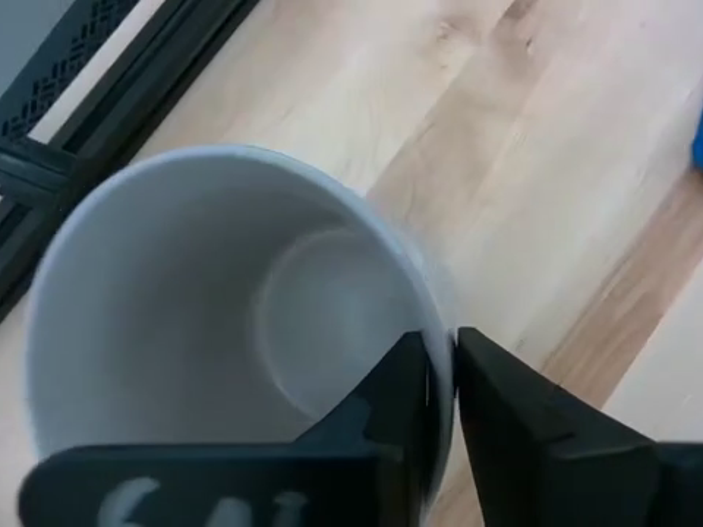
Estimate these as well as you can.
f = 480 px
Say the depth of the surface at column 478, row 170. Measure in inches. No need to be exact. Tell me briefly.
The surface at column 478, row 170 lies at roughly 8 inches from the camera.
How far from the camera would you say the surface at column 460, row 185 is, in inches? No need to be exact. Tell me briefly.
Looking through the camera, the surface at column 460, row 185 is about 8 inches away.
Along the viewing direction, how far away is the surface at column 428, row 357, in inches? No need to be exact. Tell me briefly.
In camera coordinates, the surface at column 428, row 357 has a depth of 4 inches.
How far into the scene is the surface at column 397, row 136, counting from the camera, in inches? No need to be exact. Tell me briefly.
The surface at column 397, row 136 appears at a camera distance of 8 inches.
